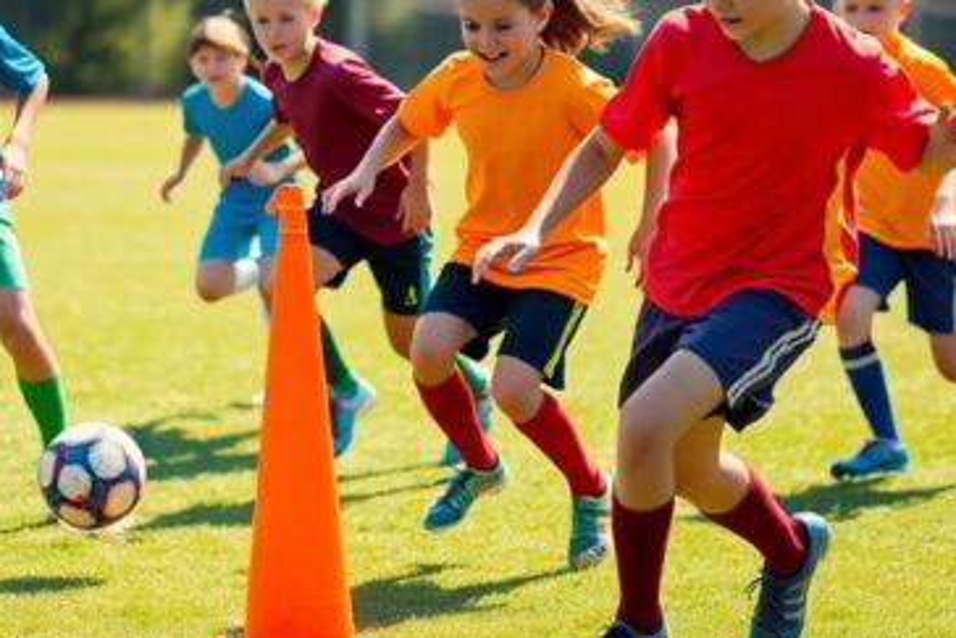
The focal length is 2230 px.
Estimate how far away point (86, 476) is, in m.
6.281
